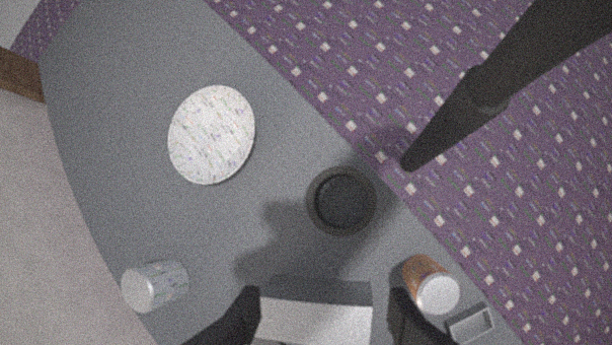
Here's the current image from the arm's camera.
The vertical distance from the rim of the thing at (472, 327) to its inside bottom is 2.6 centimetres.
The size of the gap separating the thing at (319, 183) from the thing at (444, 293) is 8.4 centimetres.
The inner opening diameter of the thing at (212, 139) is 15.7 centimetres.
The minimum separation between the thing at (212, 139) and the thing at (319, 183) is 10.4 centimetres.
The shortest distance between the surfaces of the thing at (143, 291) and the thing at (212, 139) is 15.2 centimetres.
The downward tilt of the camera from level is 77 degrees.
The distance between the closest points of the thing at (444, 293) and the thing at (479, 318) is 7.3 centimetres.
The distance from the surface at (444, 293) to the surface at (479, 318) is 19.1 centimetres.
